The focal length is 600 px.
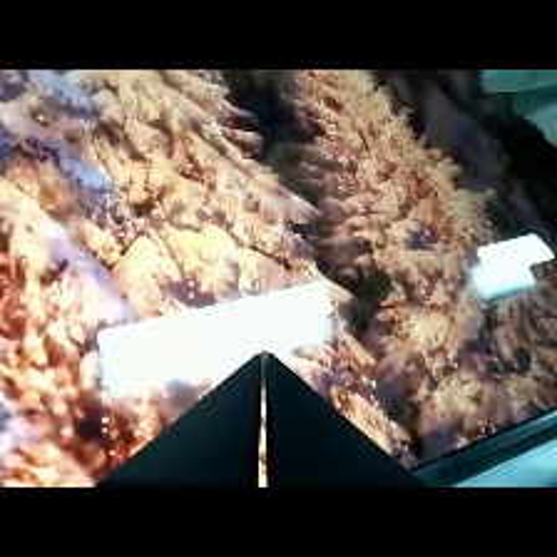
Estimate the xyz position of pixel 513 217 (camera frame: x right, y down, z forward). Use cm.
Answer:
(31.0, -8.6, 72.8)

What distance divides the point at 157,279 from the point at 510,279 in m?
0.408

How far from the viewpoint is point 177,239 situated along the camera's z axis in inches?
23.09

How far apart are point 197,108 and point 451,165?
0.315 meters

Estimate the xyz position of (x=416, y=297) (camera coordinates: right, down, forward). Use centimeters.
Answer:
(16.9, 1.0, 64.5)

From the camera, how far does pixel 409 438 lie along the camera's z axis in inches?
23.10

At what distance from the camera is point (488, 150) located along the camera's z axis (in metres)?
0.756

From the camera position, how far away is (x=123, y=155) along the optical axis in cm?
60.4

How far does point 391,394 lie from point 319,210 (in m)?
0.208

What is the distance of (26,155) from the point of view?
573mm

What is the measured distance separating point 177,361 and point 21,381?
0.132 m

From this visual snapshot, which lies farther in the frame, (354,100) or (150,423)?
(354,100)

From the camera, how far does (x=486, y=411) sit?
622mm

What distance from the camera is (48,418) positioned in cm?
49.6

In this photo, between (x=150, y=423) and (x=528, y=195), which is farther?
(x=528, y=195)

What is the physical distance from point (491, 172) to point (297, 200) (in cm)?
27.1

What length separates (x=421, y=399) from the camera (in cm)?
60.5

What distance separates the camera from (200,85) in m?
0.660

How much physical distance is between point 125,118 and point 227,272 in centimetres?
19.6

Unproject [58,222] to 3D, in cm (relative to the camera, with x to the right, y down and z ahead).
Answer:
(-18.8, -6.2, 55.9)
